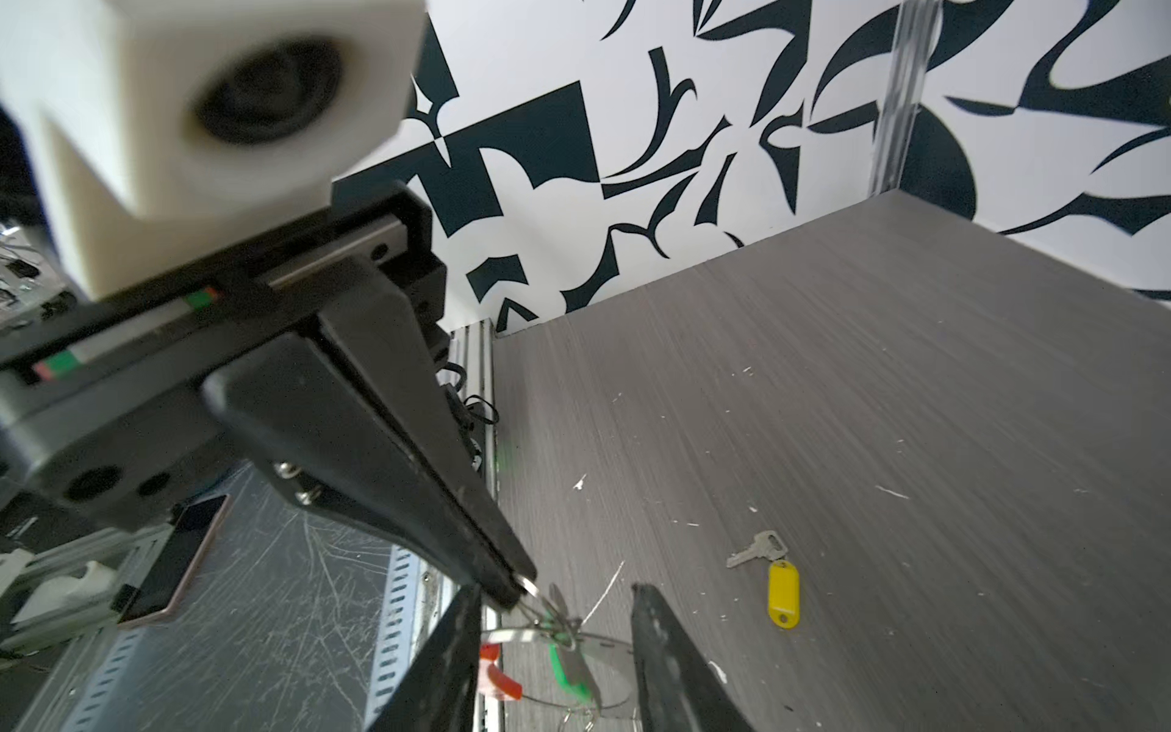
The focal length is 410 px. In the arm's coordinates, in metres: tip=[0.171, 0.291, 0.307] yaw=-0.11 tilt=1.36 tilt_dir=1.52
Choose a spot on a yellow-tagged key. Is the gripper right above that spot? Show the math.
Yellow-tagged key: at (782, 573)
Spot straight below the gripper: (577, 640)
Gap right in the image: about 0.117 m
Gap up in the image: about 0.120 m
Image right, in the arm's axes = (cos(yaw), sin(yaw)) = (cos(-0.11), sin(-0.11)) = (0.994, -0.110)
Image up, in the arm's axes = (-sin(yaw), cos(yaw)) = (0.110, 0.994)
Move = gap right * image right + gap up * image up = 0.117 * (0.994, -0.110) + 0.120 * (0.110, 0.994) = (0.129, 0.106) m
Target = tip + move = (0.171, 0.291) + (0.129, 0.106) = (0.300, 0.397) m
Length of the move = sqrt(0.129^2 + 0.106^2) = 0.167 m
Lined up (within 0.02 m)? 0.167 >= 0.02, so no
